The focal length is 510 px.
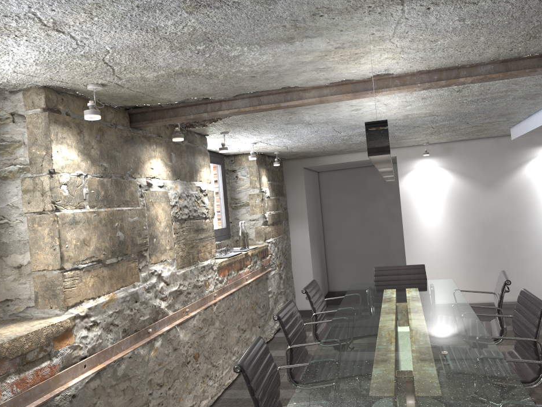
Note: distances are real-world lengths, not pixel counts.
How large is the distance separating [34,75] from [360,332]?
218 cm

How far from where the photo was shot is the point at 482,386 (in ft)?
6.65

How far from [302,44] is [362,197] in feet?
21.1

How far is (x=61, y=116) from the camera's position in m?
2.47

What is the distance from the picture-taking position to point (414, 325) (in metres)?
3.07

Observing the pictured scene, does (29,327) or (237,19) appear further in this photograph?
(29,327)

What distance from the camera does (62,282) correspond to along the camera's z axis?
2.39m

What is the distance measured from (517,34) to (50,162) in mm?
2180

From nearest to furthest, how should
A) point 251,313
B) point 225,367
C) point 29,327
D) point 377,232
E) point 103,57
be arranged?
point 103,57
point 29,327
point 225,367
point 251,313
point 377,232

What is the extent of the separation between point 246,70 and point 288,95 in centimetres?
55

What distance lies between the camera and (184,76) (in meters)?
2.43

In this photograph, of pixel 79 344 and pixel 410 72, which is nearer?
pixel 79 344

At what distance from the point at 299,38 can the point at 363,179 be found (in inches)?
255

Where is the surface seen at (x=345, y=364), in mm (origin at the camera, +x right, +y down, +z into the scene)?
(360, 773, 2454)

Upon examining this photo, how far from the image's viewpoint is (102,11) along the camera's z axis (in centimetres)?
160

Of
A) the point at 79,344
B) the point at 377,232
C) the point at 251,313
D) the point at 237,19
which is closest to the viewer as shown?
the point at 237,19

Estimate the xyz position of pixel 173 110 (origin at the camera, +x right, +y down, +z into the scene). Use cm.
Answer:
(-59, -57, 310)

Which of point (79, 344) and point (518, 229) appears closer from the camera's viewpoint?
point (79, 344)

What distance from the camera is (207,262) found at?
4.11 m

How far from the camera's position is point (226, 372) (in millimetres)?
4274

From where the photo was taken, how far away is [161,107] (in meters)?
3.09

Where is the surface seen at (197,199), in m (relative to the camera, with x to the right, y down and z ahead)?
(-0.58, -0.03, 4.02)

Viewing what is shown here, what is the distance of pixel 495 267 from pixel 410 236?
1140 mm
